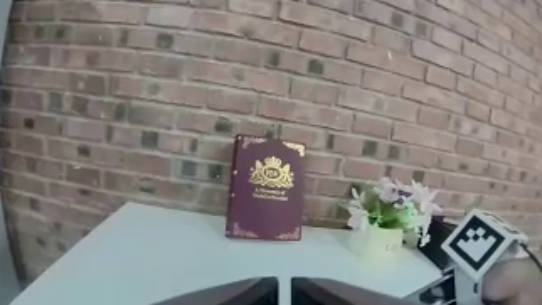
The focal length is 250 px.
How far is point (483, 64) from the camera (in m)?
0.659
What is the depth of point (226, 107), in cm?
58.7
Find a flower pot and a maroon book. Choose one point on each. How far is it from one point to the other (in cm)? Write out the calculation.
Flower pot: at (372, 243), depth ≈ 51.2 cm
Maroon book: at (268, 182), depth ≈ 54.2 cm
Gap across the image ≈ 26.1 cm
Depth gap = 54.2 - 51.2 = 3.0 cm
Straight-line distance = √(gap across the image² + depth gap²) = √(26.1² + 3.0²) = 26.3 cm
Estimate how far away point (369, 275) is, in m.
0.472
